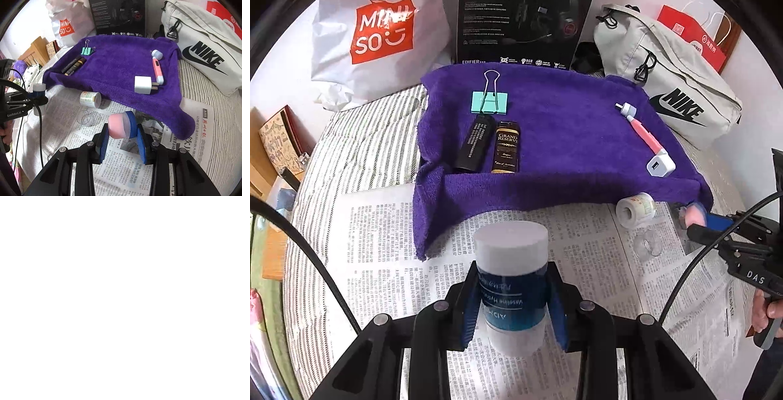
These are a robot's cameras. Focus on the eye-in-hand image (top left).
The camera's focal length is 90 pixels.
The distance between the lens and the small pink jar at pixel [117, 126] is eleven centimetres.
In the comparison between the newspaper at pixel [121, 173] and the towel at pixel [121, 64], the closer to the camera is the newspaper.
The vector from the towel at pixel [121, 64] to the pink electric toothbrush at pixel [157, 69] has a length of nine centimetres.
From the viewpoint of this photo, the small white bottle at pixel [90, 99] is fifteen centimetres away.
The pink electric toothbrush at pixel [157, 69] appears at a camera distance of eighteen centimetres.
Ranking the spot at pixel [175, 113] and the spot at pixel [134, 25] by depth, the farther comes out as the spot at pixel [134, 25].
